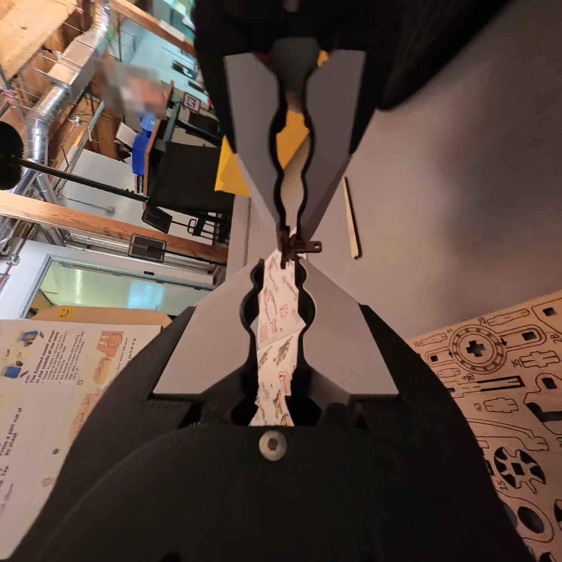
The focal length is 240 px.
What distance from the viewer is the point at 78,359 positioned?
1.219 ft

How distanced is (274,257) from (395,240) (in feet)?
0.74

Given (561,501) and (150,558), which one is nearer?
(150,558)

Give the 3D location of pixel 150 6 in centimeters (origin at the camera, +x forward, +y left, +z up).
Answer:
(473.4, 261.8, 552.1)

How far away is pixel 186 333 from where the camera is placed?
0.271 ft

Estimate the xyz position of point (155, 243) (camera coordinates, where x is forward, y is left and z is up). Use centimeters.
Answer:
(245.6, 130.6, 39.5)

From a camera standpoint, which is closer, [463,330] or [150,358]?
[150,358]

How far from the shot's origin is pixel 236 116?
0.12 m

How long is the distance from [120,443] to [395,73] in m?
0.29

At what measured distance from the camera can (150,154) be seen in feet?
6.57

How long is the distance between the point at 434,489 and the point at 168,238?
10.691 ft

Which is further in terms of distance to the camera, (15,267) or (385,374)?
(15,267)

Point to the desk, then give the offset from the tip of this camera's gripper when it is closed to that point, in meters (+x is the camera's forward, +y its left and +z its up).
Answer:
[456, 182], offset (0.003, -0.116, 0.051)

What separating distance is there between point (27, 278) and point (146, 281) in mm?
1401

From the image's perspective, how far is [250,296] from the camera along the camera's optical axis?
3.97 inches

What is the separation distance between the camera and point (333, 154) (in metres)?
0.12

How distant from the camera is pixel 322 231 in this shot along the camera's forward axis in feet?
0.93

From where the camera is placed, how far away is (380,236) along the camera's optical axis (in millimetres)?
203
